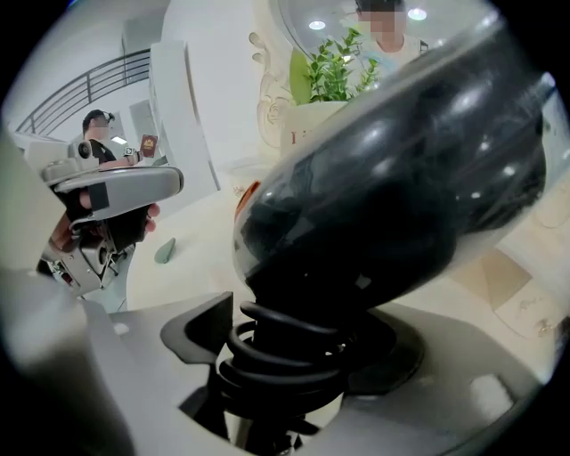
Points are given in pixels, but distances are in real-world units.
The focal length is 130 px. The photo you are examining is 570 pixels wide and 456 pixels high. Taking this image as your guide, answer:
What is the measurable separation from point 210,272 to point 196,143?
116.5 centimetres

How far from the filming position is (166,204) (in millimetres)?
916

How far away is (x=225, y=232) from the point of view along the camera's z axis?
0.777 ft

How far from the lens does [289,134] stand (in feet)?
0.494

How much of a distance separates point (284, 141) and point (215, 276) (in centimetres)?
20.0

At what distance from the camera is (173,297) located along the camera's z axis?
132mm

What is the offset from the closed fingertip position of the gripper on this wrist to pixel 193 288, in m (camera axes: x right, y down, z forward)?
(-0.111, 0.026, 0.038)

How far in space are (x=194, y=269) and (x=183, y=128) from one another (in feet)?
3.824

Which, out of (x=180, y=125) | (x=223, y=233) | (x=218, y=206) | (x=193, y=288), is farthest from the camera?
(x=180, y=125)

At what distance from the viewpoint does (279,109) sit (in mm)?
226

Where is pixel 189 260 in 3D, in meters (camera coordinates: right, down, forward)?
(-0.154, 0.054, 0.186)

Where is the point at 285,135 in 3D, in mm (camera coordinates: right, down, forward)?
(0, -118, 156)

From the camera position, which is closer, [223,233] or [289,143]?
[289,143]

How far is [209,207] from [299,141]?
301 mm

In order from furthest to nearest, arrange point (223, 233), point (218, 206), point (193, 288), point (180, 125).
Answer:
point (180, 125) > point (218, 206) > point (223, 233) > point (193, 288)

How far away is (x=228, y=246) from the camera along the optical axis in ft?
0.667

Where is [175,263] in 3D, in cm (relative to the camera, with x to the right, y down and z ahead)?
(-18.1, 6.1, 18.3)

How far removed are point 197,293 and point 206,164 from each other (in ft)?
3.822

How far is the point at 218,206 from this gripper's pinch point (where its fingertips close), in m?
0.308

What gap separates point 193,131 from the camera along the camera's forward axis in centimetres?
79.4

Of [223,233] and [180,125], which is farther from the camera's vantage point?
[180,125]

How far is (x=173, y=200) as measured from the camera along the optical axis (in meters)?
0.937

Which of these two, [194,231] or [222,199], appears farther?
[222,199]

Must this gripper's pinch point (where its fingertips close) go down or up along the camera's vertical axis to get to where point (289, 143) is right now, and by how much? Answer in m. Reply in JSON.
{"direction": "up", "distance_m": 0.158}

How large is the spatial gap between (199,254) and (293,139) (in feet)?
0.714

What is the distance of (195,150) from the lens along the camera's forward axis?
0.870 meters
